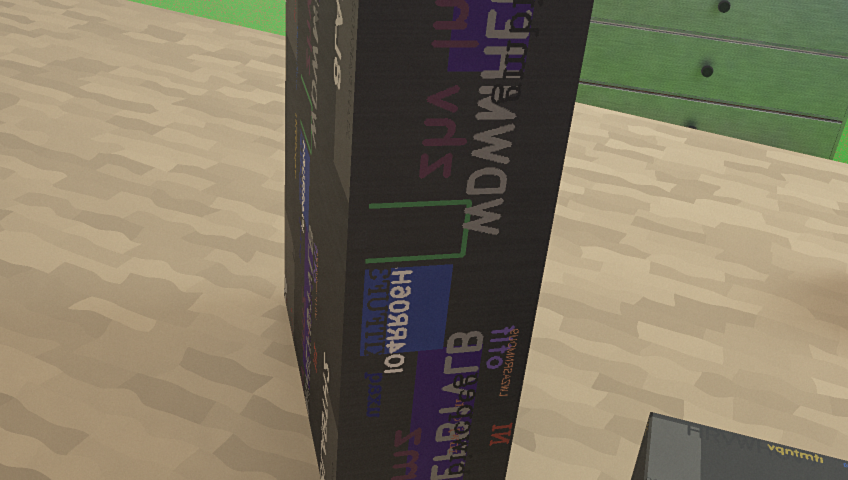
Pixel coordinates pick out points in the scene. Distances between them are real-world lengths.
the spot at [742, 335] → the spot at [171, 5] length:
330.9 cm
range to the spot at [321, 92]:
28.0 cm
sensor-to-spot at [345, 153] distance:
24.3 cm
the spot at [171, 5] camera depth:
339.2 cm
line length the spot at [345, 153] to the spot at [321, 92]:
4.6 cm
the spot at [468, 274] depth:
26.5 cm
